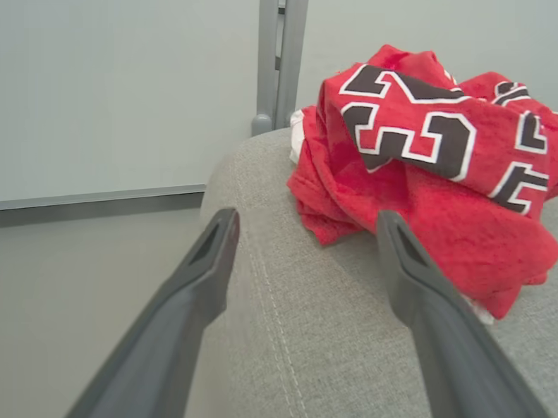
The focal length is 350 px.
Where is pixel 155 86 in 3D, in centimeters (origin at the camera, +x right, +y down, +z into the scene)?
(-21.2, -21.1, 59.3)

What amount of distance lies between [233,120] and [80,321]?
0.433 m

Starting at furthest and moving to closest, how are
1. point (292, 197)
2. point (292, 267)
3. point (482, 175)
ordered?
point (292, 197) → point (292, 267) → point (482, 175)

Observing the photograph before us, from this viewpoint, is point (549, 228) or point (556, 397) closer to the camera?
point (556, 397)

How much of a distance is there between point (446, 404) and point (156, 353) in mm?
54

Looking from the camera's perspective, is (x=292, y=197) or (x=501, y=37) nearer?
(x=292, y=197)

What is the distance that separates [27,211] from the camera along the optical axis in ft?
2.479

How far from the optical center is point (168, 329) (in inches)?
2.82

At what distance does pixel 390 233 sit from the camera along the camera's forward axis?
0.097 metres

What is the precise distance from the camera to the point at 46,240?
69.8 centimetres

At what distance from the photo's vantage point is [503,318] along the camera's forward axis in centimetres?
20.8

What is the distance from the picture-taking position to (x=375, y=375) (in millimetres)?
195

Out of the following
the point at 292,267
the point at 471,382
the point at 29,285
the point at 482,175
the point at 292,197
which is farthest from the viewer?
the point at 29,285

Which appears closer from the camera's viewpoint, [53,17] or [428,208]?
[428,208]

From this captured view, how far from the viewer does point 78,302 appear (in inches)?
23.74

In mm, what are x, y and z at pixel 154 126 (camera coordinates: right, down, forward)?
(-229, -152, 639)

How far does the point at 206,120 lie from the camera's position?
65.6 cm

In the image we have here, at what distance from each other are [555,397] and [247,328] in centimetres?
18.3

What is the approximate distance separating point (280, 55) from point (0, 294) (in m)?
0.638

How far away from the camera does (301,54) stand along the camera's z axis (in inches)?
24.33

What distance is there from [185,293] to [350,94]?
161 mm

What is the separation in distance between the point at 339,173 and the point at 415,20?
553 mm

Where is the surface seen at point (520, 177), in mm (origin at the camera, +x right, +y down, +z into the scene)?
(116, -15, 161)
